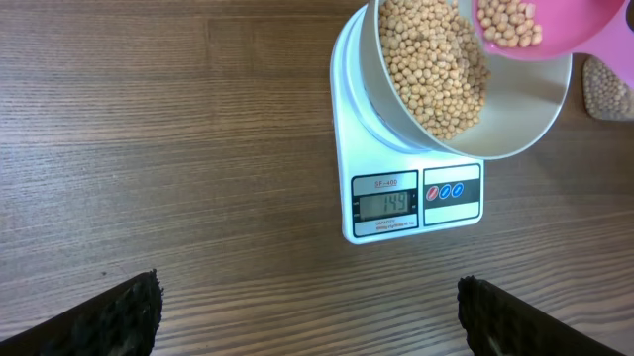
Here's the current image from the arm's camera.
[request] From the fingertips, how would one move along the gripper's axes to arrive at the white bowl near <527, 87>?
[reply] Right: 0.174 m, up: 0.024 m and forward: 0.199 m
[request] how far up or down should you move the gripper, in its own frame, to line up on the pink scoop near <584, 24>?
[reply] Up: 0.072 m
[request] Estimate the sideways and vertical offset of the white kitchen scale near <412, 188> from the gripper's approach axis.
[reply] Right: 0.087 m and down: 0.065 m
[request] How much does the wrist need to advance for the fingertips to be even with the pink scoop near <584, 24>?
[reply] About 0.126 m
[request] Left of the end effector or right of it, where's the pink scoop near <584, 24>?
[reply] Right
